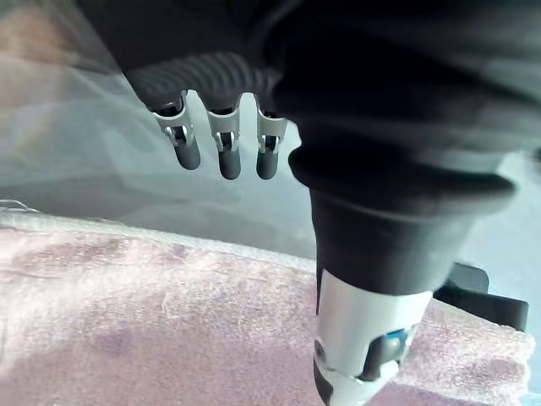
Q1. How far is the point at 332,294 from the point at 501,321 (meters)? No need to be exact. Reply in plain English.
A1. distance from the point at 332,294 to the point at 501,321 is roughly 0.14 meters

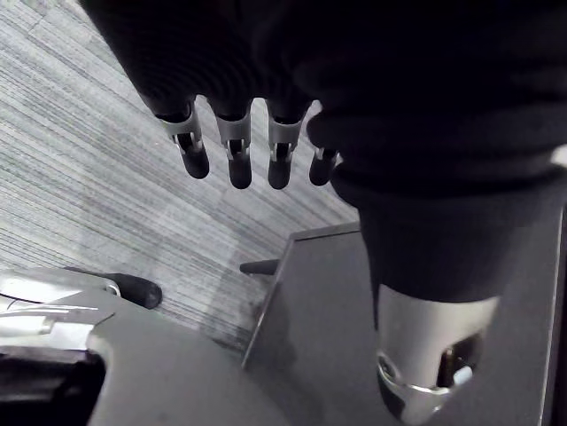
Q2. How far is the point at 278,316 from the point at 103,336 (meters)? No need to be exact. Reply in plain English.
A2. distance from the point at 278,316 to the point at 103,336 is roughly 0.25 meters

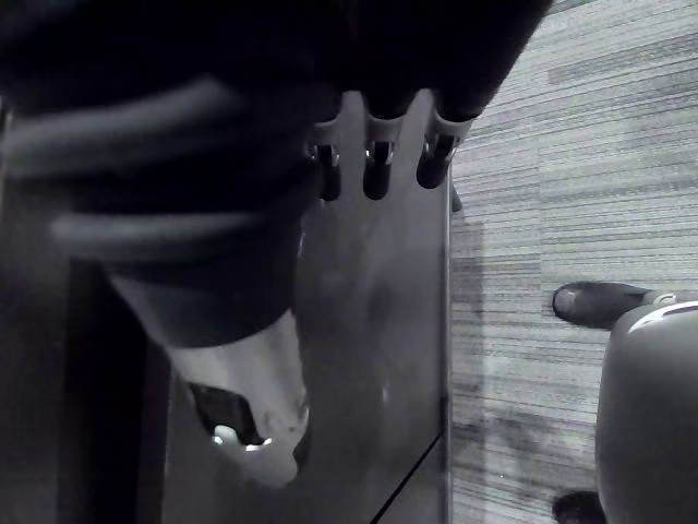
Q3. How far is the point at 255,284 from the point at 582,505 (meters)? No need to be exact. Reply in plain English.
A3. distance from the point at 255,284 to the point at 582,505 is roughly 0.69 meters

